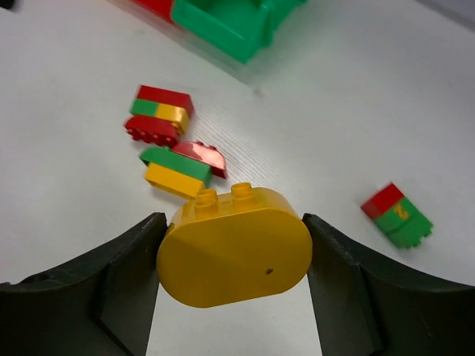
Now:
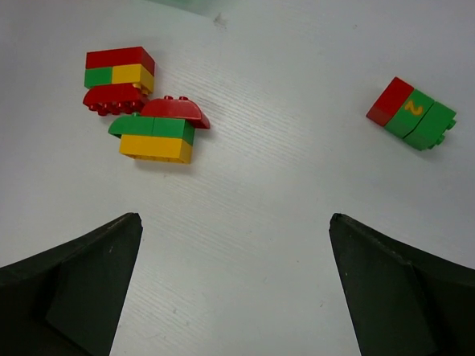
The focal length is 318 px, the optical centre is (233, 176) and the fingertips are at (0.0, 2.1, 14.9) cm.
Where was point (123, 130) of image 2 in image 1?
[152, 159]
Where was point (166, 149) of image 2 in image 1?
[185, 185]
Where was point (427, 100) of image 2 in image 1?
[412, 209]
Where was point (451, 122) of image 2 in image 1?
[428, 232]
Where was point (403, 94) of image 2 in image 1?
[395, 198]
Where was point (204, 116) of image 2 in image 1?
[225, 167]
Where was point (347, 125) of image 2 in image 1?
[343, 210]
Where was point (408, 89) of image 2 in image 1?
[399, 195]
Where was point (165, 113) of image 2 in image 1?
[193, 155]
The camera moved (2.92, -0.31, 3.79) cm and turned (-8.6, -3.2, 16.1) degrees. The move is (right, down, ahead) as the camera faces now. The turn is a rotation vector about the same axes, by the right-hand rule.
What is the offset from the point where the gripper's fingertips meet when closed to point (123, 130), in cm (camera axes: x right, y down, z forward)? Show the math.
In image 1: (152, 159)
Lens distortion: small
Without the rotation = (152, 159) rotated by (8.6, 3.2, -16.1) degrees = (161, 132)
Disparity in x = 161 - 123 = 38 px
Pixels from centre = 161 - 233 = -72 px
Depth = (focal length · move right - pixels from centre · move ahead) / disparity = (318 · 2.92 - (-72) · 3.79) / 38 = (928.56 - (-272.88)) / 38 = 1201.44 / 38 = 31.6 cm
Right of the camera = (x - centre x) · depth / focal length = (123 - 233) · 31.6 / 318 = -10.9 cm
Down from the camera = (y - centre y) · depth / focal length = (130 - 176) · 31.6 / 318 = -4.6 cm
Offset = (right, down, depth) - fingertips = (-10.9, -4.6, 31.6) - (0.0, 2.1, 14.9) = (-10.9, -6.7, 16.7) cm
Between the fingers? no
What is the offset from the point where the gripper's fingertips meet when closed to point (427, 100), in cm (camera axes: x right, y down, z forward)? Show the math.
In image 1: (412, 209)
Lens distortion: small
Without the rotation = (412, 209) rotated by (8.6, 3.2, -16.1) degrees = (433, 106)
Disparity in x = 433 - 427 = 6 px, too small to triangulate
Depth by eye ≈ 26.1 cm
Right of the camera ≈ 16.1 cm
Down from the camera ≈ -6.3 cm
Offset = (right, down, depth) - fingertips = (16.1, -6.3, 26.1) - (0.0, 2.1, 14.9) = (16.1, -8.4, 11.2) cm
Between the fingers? no
